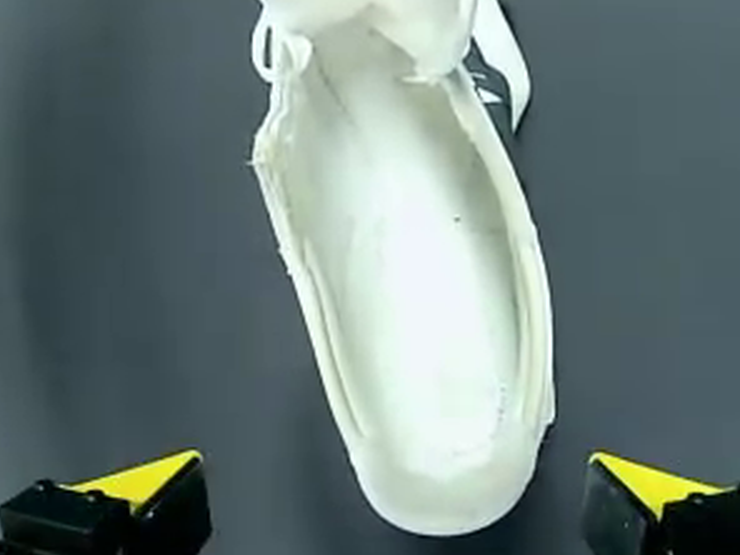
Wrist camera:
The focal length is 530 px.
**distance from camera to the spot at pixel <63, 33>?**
29.7 cm

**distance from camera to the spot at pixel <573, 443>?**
22.6 cm

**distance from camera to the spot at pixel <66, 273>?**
28.5 cm

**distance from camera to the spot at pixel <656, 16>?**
22.0 cm

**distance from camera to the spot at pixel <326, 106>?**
15.9 cm

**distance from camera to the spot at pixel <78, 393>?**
28.2 cm

